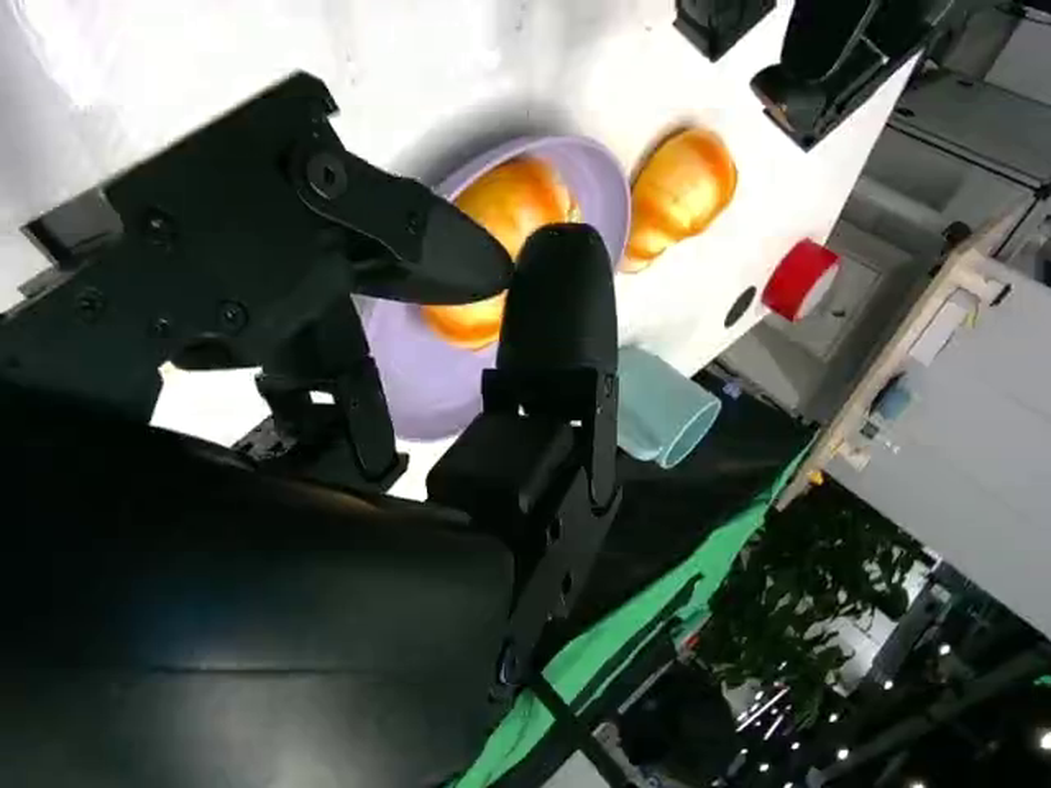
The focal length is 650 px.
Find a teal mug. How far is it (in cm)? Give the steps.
Location: (657, 419)
Opposite edges: (623, 451), (676, 372)
Apparent size = √((676 − 623)² + (451 − 372)²) = 95 px
Physical size ≈ 8.3 cm
Depth = focal length × physical size ÷ apparent size = 650 × 8.3 ÷ 95 = 56.8 cm
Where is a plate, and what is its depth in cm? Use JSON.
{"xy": [600, 183], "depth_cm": 37.1}
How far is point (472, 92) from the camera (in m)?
0.284
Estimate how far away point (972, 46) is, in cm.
213.3
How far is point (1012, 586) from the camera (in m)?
2.500
